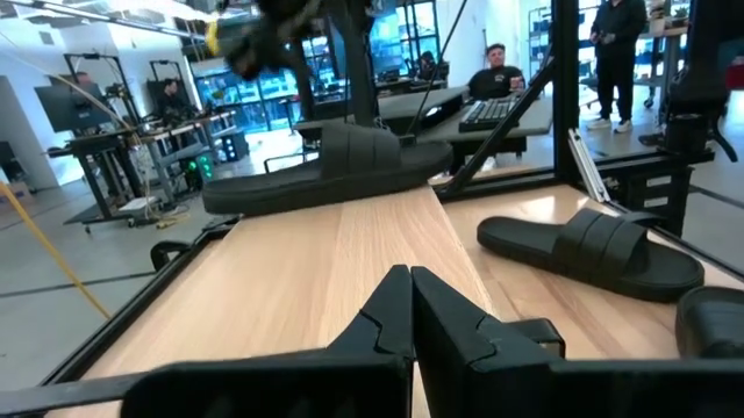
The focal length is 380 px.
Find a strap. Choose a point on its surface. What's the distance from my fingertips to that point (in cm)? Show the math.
Where the fingertips would meet: pixel (410, 278), depth ≈ 11.0 cm
Strap: pixel (360, 149), depth ≈ 38.1 cm
Ahead = object depth − fingertip depth = 38.1 − 11.0 = 27.1 cm
Right of the fingertips ≈ -2.5 cm
Down from the fingertips ≈ -8.4 cm
Total distance = √(ahead² + right² + down²) = √(27.1² + (-2.5)² + (-8.4)²) = 28.5 cm
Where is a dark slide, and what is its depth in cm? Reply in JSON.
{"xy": [595, 250], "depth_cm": 41.4}
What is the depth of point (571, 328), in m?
0.37
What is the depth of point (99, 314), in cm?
233.4
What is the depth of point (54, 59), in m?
4.49
